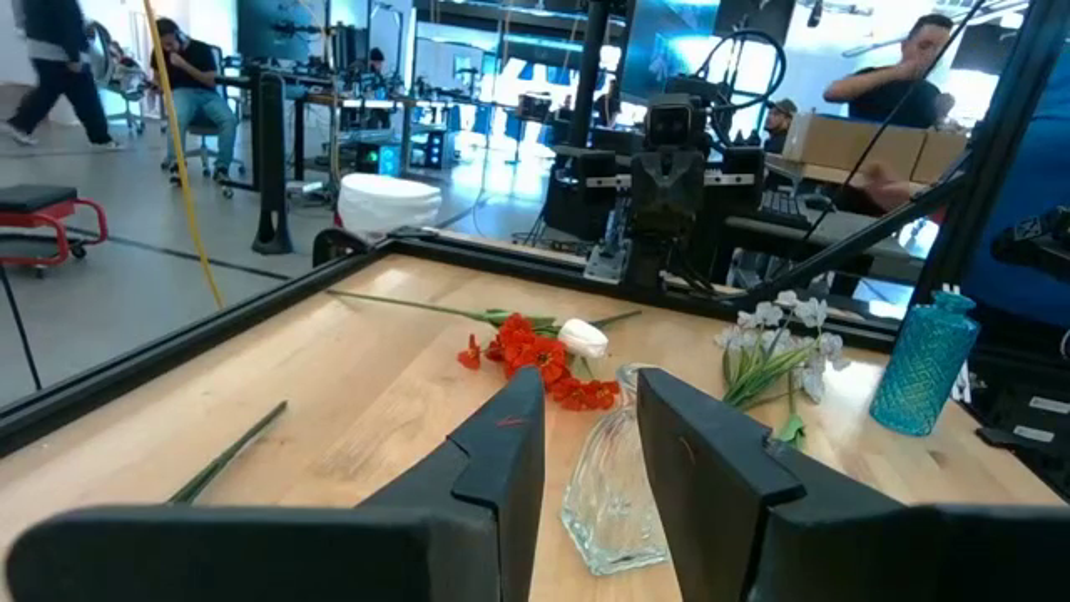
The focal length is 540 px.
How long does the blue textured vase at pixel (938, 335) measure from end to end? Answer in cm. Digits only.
14.0

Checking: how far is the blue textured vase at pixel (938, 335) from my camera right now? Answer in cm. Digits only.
49.1

